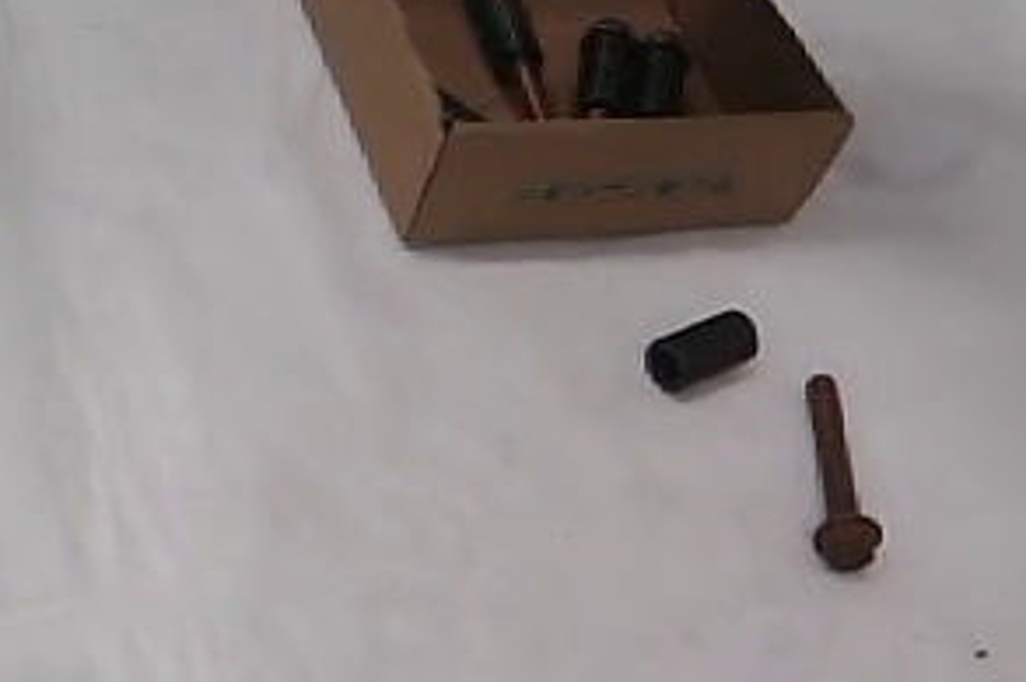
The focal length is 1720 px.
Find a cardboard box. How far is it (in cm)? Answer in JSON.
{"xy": [611, 183], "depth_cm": 55.8}
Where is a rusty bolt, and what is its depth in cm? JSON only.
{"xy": [835, 466], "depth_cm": 54.7}
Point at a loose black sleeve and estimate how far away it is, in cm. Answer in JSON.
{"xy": [698, 358], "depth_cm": 54.7}
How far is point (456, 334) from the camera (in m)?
0.54
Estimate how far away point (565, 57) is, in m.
0.63
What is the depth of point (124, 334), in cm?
49.9
